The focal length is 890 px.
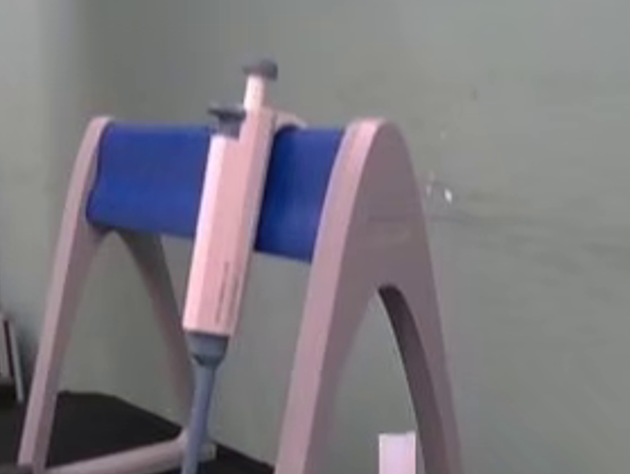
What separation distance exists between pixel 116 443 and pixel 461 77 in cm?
46.1

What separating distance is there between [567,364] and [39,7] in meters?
1.087

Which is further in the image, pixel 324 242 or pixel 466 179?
pixel 466 179

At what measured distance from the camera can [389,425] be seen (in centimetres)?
96.3

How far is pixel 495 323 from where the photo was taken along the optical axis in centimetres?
85.0

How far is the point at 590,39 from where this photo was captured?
75.1cm

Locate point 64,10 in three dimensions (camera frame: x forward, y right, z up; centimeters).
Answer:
(143.4, -38.4, 34.4)

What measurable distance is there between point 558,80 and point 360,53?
0.808 feet

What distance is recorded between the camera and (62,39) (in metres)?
1.453

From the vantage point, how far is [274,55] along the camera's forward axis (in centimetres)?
106.1

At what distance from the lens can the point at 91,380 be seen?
158.7 cm

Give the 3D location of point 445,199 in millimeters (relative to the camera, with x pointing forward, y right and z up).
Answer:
(885, 130, 35)

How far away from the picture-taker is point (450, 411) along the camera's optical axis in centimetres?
49.1

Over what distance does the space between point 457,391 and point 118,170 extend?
0.441 metres

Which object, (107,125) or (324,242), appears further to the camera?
(107,125)

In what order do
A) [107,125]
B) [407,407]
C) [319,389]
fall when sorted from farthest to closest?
[407,407] > [107,125] > [319,389]

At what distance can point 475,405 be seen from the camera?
0.876m

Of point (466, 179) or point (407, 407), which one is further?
point (407, 407)

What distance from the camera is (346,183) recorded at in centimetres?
42.6

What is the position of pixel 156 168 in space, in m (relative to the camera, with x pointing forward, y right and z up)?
(0.580, -0.100, 0.042)

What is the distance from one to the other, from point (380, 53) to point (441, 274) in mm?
233

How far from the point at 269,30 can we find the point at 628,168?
1.586 feet

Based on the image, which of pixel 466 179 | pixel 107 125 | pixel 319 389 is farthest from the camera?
pixel 466 179
